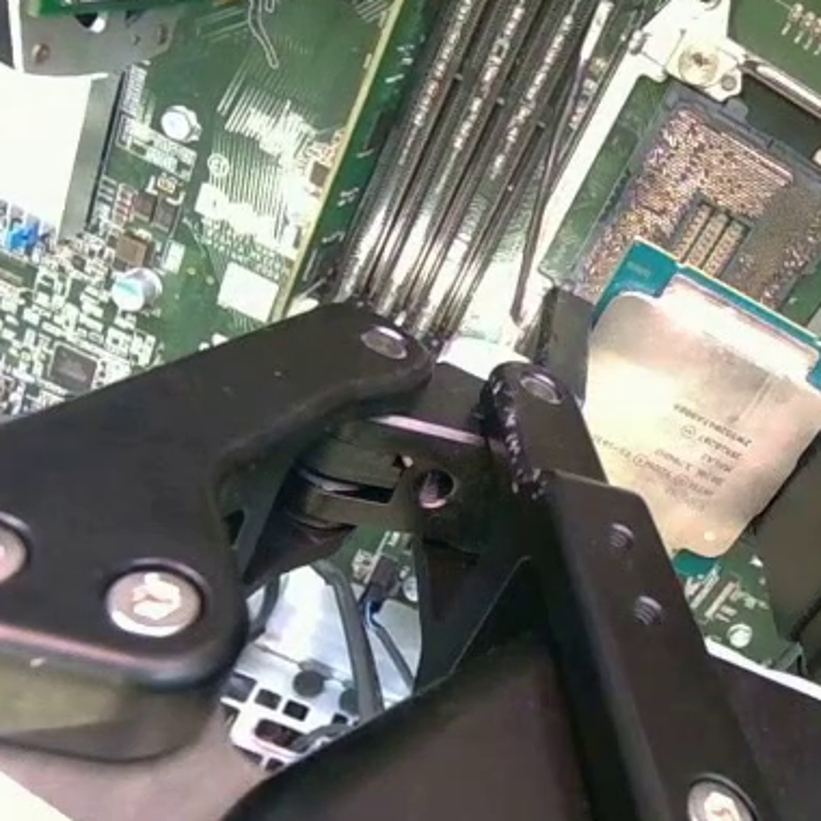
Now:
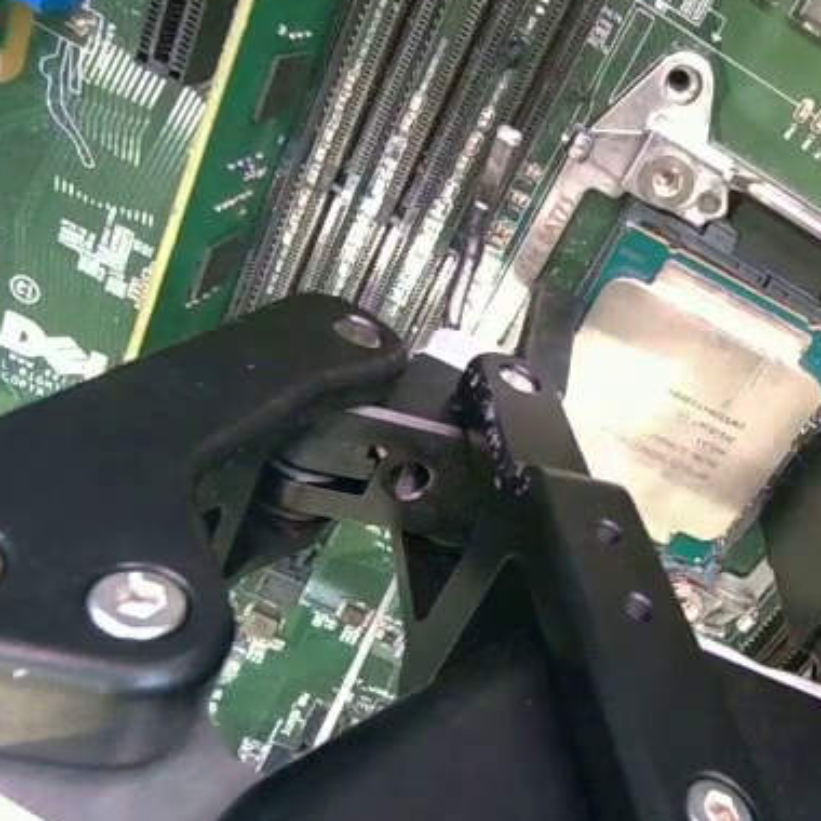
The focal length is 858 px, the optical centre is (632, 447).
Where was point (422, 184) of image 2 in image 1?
[519, 74]
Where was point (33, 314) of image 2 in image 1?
[222, 185]
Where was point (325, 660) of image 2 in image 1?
hidden
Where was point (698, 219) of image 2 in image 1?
[720, 95]
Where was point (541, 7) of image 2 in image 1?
out of view
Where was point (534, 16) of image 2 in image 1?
out of view
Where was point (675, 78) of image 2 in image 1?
out of view
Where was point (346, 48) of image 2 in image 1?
out of view
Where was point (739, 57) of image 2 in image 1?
out of view
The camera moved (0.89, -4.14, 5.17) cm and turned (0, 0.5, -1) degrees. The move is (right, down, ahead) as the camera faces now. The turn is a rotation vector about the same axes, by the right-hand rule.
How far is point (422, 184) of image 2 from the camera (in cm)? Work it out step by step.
In image 1: (519, 74)
Lens distortion: small
Without the rotation = (519, 74) rotated by (0, -0.5, 1) degrees = (518, 72)
Shift in y = 72 − 184 = -112 px
Pixels from centre = 72 − 447 = -375 px
Depth = (focal length × move down − pixels from centre × move ahead) / shift = (858 × (-4.14) − (-375) × 5.17) / (-112) = (-3552.12 − (-1938.75)) / (-112) = -1613.37 / (-112) = 14.4 cm
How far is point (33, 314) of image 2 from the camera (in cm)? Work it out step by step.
In image 1: (222, 185)
Lens distortion: small
Without the rotation = (222, 185) rotated by (0, -0.5, 1) degrees = (217, 177)
Shift in x = 217 − 33 = 184 px
Pixels from centre = 217 − 632 = -415 px
Depth = (focal length × move right − pixels from centre × move ahead) / shift = (858 × 0.89 − (-415) × 5.17) / 184 = (763.62 − (-2145.55)) / 184 = 2909.17 / 184 = 15.8 cm
